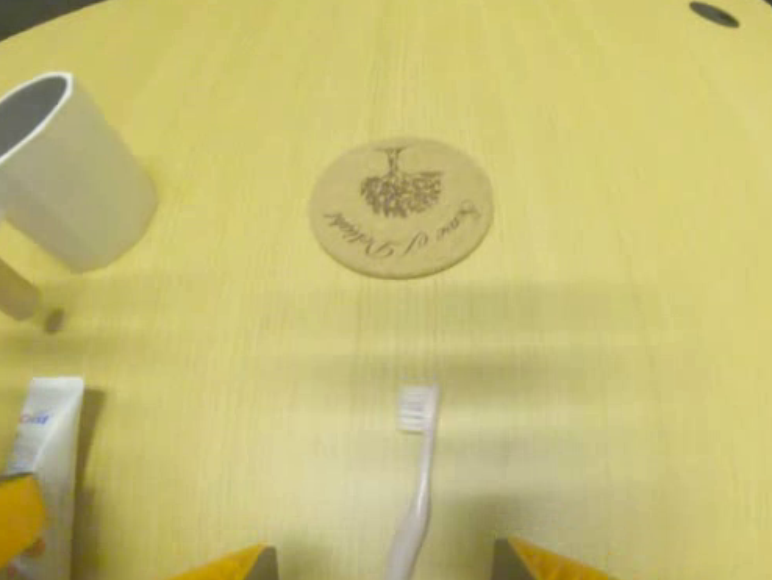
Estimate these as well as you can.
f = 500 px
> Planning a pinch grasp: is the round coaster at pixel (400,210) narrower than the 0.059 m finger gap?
No.
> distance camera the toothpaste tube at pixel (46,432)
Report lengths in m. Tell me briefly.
It's about 0.173 m away.
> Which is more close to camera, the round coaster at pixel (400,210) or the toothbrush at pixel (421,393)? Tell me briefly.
It's the toothbrush.
